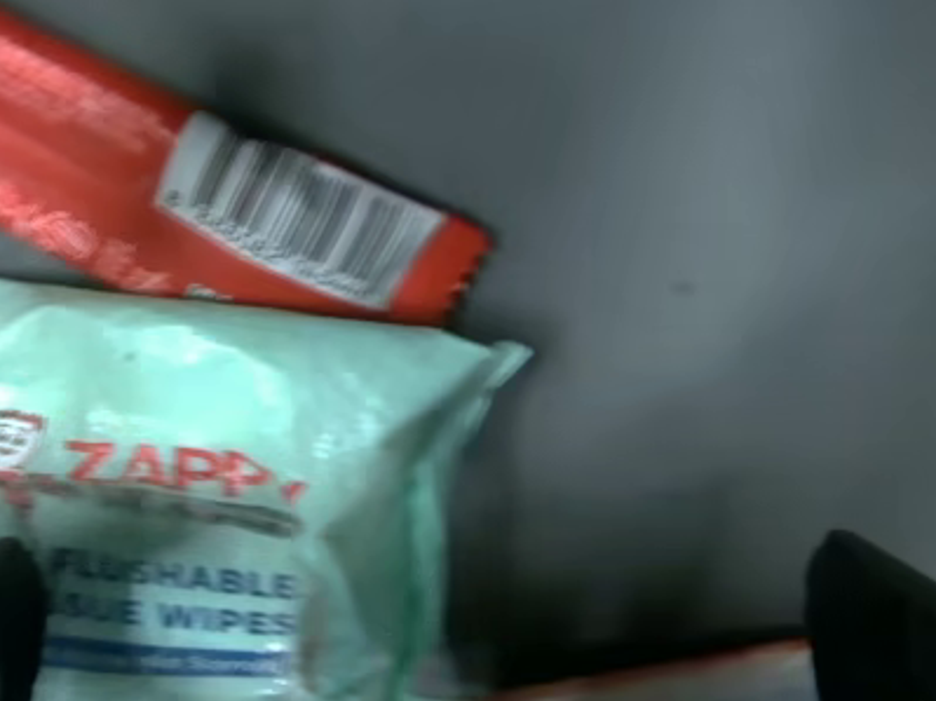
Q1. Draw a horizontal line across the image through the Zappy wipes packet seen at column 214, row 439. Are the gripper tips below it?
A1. Yes.

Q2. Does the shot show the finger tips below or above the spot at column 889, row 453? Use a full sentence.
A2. In the shot, the finger tips are below the spot at column 889, row 453.

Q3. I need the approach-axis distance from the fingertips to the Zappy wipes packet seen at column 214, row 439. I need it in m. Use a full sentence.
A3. The fingertips would come level with the Zappy wipes packet seen at column 214, row 439 after a forward move of 0.007 m.

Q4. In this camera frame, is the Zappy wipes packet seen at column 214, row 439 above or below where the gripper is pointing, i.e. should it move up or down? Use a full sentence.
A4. To be aimed dead at the Zappy wipes packet seen at column 214, row 439, I should move in my camera view up.

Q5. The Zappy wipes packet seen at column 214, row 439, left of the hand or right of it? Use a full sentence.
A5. For alignment with the Zappy wipes packet seen at column 214, row 439, the direction of travel is left.

